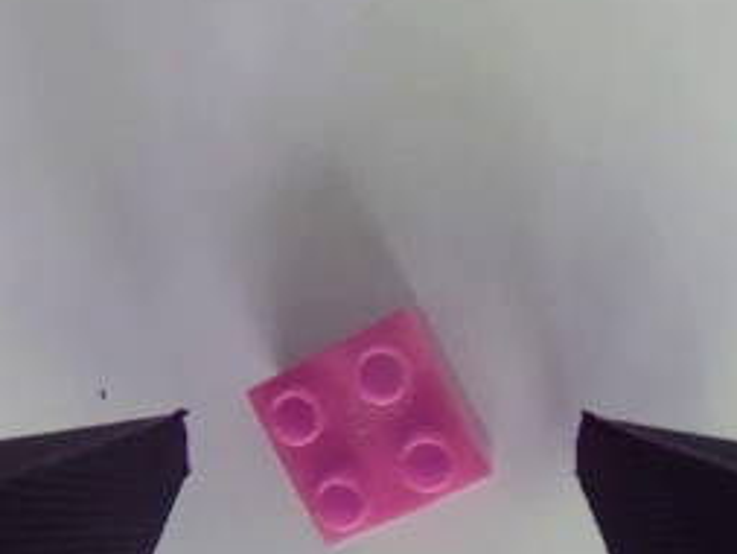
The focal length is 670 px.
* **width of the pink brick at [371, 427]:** 0.03 m
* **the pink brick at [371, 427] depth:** 0.11 m
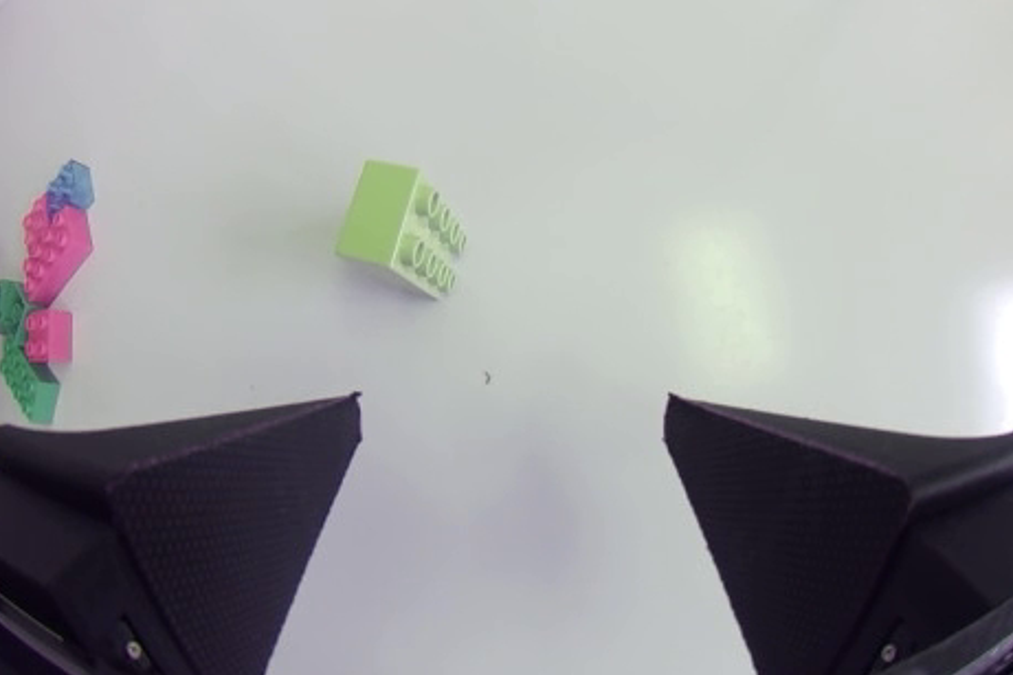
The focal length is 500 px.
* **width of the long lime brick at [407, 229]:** 0.03 m
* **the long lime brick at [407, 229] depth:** 0.14 m
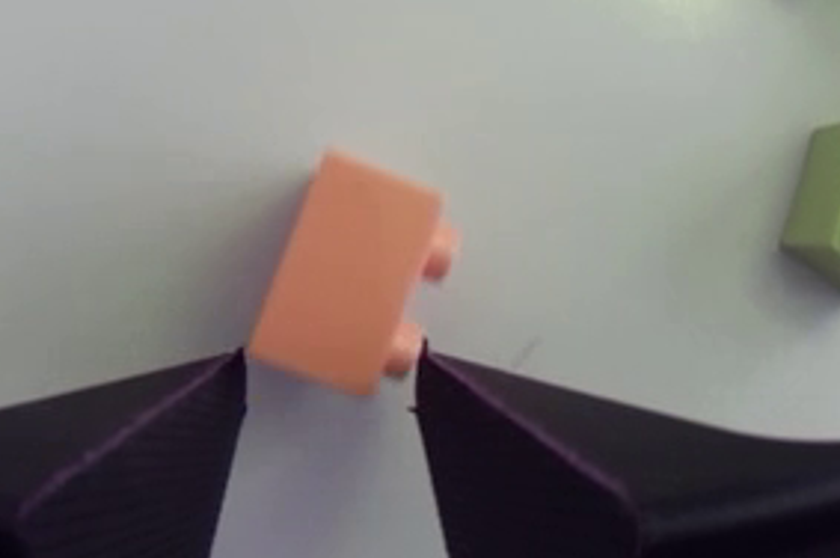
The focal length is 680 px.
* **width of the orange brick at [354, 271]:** 0.02 m
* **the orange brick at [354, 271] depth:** 0.09 m
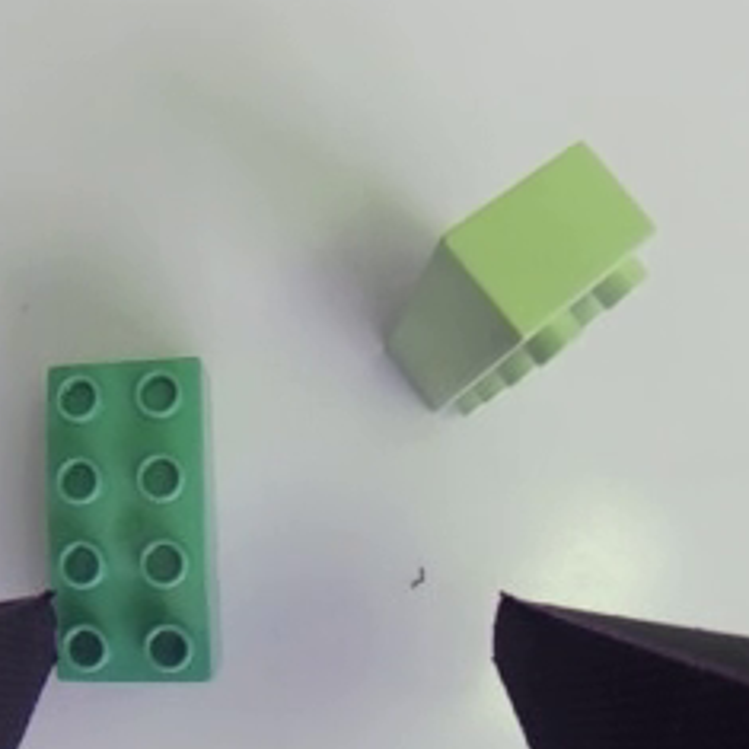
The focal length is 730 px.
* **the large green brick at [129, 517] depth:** 0.13 m
